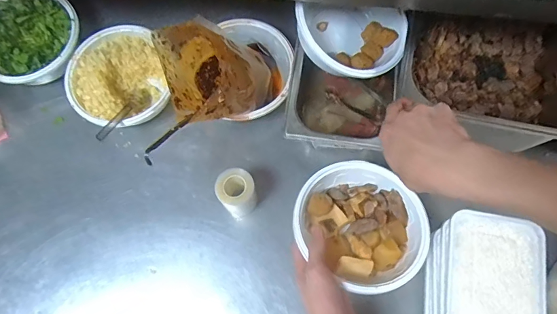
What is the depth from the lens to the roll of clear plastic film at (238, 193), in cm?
58.9
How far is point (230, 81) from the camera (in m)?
0.502
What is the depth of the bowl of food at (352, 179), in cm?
53.5
